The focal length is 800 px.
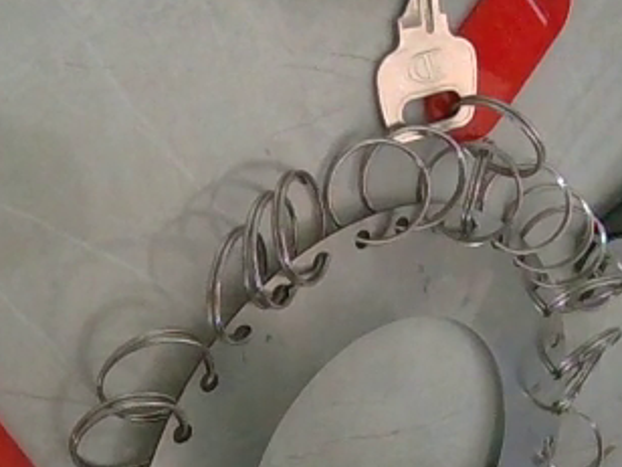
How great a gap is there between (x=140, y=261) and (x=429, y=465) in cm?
10.8

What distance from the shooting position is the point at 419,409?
0.204m

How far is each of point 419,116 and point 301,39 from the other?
0.036 meters

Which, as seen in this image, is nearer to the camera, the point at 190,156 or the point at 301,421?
the point at 190,156

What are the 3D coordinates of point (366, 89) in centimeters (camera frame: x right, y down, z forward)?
(1.1, -3.0, 16.8)

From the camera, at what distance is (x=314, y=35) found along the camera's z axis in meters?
0.157

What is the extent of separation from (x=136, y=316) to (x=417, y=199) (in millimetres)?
72

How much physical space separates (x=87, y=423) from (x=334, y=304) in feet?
0.196

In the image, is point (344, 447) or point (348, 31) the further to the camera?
point (344, 447)

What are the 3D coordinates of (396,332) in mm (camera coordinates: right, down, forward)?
(21, 24, 191)

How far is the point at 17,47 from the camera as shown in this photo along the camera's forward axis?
12.6 cm

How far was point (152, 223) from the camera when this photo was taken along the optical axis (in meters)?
0.146

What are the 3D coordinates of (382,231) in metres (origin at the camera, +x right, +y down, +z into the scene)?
(0.016, 0.000, 0.180)

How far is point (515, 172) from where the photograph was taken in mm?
201

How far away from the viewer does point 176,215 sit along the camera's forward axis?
14.9cm

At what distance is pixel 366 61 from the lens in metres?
0.167

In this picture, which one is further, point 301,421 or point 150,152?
point 301,421

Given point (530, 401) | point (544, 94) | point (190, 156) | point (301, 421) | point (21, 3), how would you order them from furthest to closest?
point (530, 401), point (544, 94), point (301, 421), point (190, 156), point (21, 3)

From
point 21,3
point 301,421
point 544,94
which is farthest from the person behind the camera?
point 544,94

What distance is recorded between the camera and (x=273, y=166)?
0.159 meters

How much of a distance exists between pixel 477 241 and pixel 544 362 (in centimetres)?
5.5

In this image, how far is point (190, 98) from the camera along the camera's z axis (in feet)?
0.477

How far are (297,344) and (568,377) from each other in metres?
0.106
